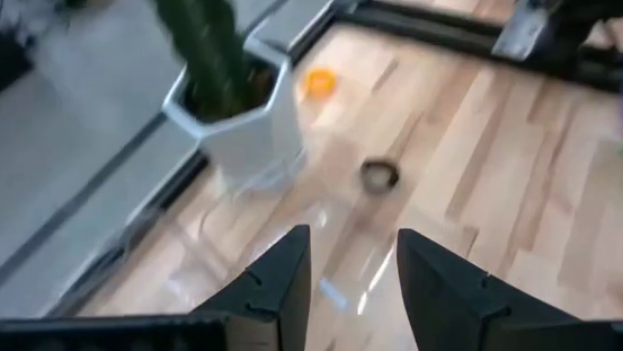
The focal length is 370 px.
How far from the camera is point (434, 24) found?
612mm

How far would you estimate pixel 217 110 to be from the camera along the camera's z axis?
403 millimetres

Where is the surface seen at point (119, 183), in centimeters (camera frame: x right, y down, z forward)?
(-87.3, 3.7, 169.1)

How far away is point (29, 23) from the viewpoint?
2625 millimetres

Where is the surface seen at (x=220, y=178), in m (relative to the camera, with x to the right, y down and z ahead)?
(-0.126, 0.005, 0.509)

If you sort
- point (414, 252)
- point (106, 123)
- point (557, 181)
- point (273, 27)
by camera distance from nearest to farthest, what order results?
point (414, 252) → point (557, 181) → point (106, 123) → point (273, 27)

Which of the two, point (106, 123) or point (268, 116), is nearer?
point (268, 116)

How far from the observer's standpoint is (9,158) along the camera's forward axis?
189.2 centimetres

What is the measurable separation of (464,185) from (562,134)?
155 millimetres

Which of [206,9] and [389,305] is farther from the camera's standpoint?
[389,305]

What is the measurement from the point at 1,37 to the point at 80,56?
367mm

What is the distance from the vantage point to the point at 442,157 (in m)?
0.472

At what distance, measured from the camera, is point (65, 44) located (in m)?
2.416

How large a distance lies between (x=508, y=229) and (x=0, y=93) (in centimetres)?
277.6

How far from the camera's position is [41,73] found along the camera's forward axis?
226.9cm

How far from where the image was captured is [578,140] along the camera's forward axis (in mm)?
455

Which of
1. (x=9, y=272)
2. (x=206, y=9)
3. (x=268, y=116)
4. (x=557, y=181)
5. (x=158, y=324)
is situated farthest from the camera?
(x=9, y=272)

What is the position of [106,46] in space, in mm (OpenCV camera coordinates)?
(-1287, -807, 2335)

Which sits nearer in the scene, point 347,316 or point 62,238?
point 347,316

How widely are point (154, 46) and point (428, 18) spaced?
206.7 cm

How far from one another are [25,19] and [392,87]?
3.160 metres

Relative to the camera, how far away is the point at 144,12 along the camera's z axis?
2.497m

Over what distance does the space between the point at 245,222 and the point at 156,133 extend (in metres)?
1.557
